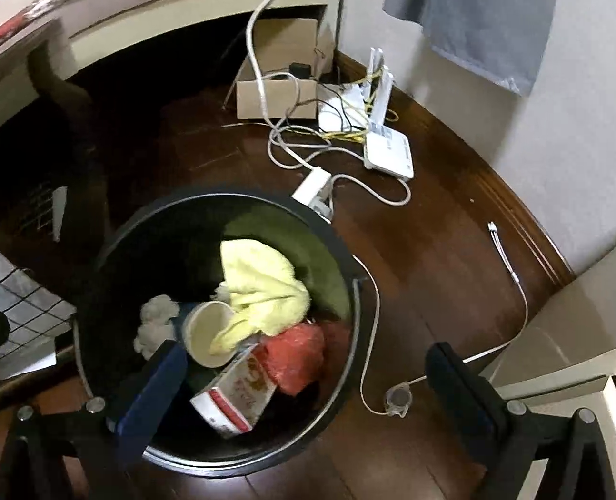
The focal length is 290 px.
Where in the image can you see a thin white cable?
(511, 273)

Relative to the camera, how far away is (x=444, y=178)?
612 mm

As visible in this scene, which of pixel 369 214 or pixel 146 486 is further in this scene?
pixel 369 214

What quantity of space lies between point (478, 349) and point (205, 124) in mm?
798

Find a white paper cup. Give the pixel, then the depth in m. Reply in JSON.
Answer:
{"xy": [206, 335], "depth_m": 0.279}

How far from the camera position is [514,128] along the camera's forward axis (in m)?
0.437

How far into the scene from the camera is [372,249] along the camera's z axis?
0.510 metres

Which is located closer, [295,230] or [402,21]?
[295,230]

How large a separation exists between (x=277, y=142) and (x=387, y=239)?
335 millimetres

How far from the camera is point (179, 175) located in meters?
0.590

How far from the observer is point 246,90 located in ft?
2.003

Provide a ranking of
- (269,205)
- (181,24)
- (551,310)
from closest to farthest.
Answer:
(269,205) < (551,310) < (181,24)

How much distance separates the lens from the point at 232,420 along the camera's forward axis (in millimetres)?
205

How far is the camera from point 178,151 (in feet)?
2.069

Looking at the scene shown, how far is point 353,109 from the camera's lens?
66.6cm

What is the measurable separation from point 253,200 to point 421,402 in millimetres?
374

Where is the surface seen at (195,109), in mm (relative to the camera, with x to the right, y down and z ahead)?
(-321, -407, 727)

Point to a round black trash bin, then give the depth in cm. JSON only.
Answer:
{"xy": [225, 462], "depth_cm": 14.1}

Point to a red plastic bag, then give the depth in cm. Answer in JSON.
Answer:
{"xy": [296, 353], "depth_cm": 30.0}

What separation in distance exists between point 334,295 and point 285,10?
0.838m

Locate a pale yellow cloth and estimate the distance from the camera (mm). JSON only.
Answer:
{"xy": [262, 287], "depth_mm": 289}

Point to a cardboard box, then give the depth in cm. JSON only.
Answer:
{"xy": [278, 96], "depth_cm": 62.8}

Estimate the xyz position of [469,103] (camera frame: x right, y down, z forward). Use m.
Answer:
(0.352, -0.321, 0.511)
